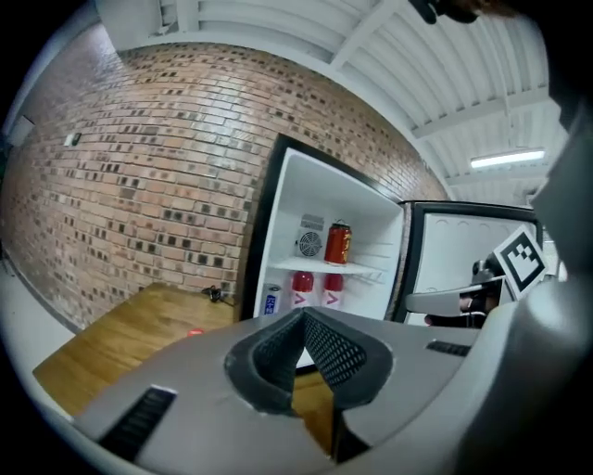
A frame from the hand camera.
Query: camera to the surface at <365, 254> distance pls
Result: 456 millimeters
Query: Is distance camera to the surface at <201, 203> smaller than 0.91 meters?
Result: yes
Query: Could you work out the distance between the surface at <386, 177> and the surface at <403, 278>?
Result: 1096 millimeters
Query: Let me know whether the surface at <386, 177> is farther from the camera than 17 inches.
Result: yes
